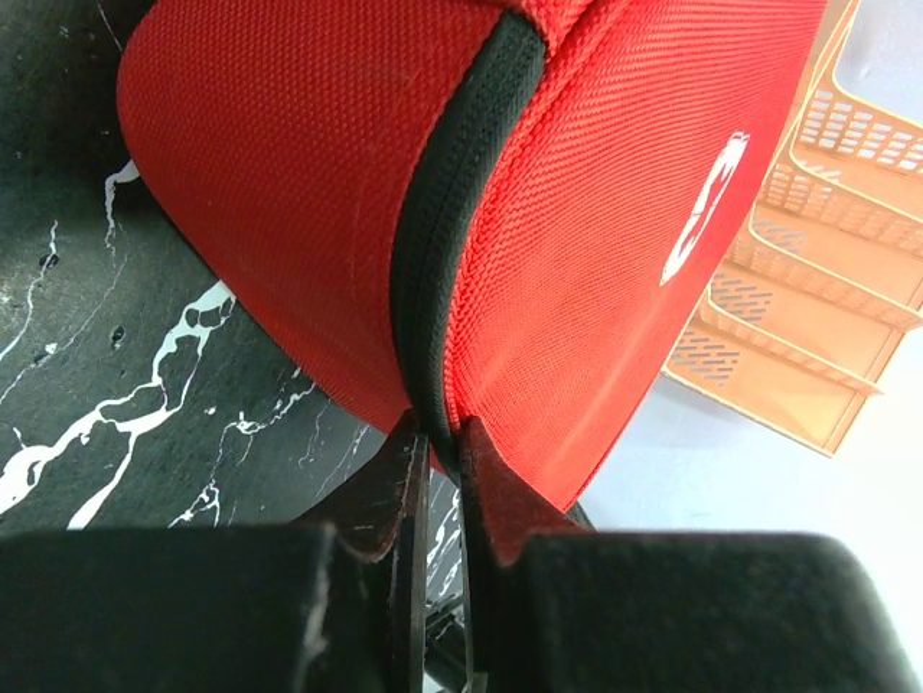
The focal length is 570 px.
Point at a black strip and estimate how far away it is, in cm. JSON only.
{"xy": [482, 114], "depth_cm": 7.9}
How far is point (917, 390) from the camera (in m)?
0.715
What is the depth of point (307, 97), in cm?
9.0
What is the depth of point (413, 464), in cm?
10.5
